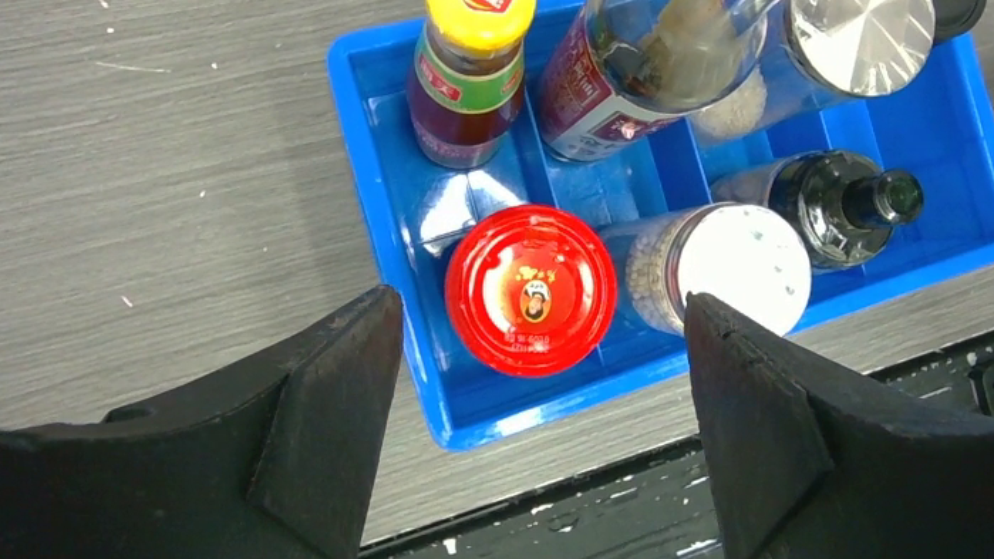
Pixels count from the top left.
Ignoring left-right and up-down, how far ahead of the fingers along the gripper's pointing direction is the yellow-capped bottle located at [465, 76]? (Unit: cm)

Something like 9 cm.

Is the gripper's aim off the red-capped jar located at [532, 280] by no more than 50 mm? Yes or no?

No

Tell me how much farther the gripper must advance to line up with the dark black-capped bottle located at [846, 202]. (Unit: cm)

I'd say 11 cm.

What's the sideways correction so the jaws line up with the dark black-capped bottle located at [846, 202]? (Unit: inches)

Estimate: 5 in right.

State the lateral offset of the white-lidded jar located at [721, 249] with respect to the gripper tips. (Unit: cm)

Estimate: 7 cm right.

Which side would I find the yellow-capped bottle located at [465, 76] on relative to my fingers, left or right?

Left, I think.

